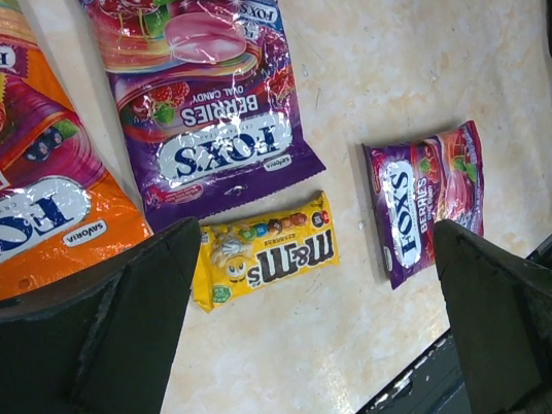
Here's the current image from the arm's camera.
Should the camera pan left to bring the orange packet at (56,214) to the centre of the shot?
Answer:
yes
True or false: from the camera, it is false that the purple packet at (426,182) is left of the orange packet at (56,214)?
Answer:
true
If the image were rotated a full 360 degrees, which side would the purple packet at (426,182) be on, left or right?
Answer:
right
